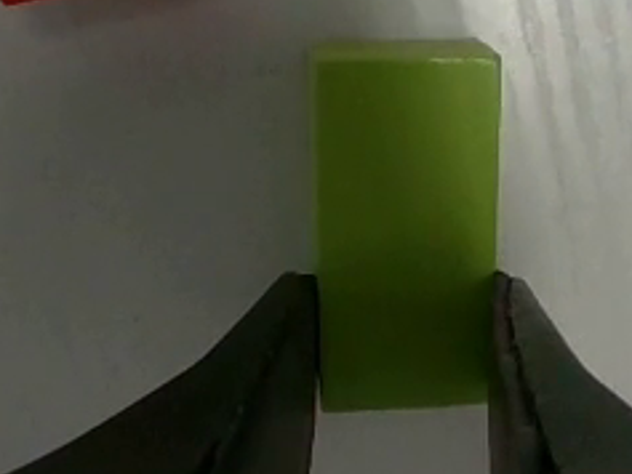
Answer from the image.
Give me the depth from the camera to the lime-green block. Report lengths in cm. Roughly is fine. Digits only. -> 14
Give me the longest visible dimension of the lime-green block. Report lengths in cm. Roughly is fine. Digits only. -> 5
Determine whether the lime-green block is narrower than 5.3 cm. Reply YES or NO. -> YES
